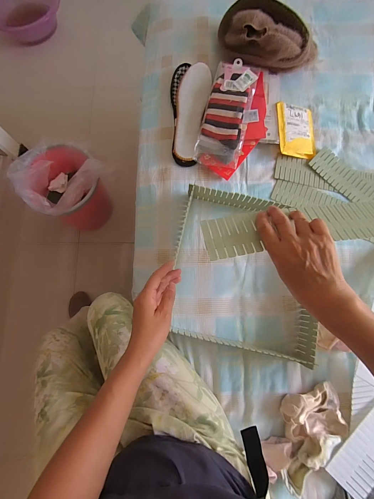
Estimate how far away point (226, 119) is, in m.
0.562
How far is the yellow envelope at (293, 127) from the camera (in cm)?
60.4
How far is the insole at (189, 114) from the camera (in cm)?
59.7
